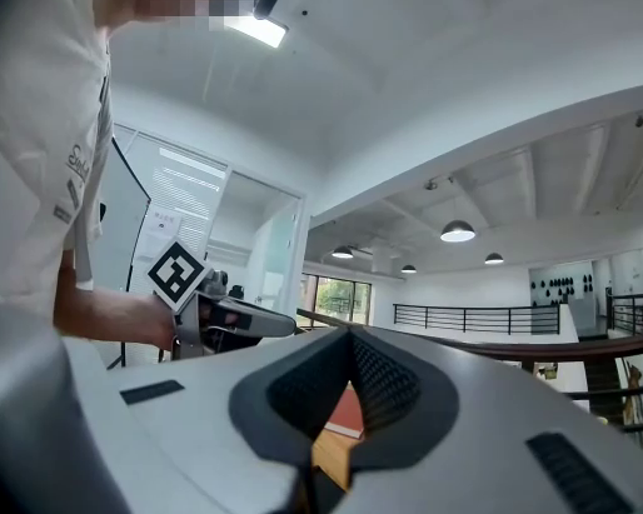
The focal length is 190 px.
Which one's further back, the point at (188, 190) or the point at (249, 99)?
the point at (249, 99)
Guess how far the point at (302, 109) is from the lens.
2.28 m
What's the depth to the point at (502, 108)?
0.62 m
Which one is deeper in the image, the point at (395, 106) or the point at (424, 332)?
the point at (424, 332)
how far away is the point at (294, 249) from the camera in this shot
2.27 m
What's the distance between the point at (395, 106) and the point at (302, 109)?
1.42 m
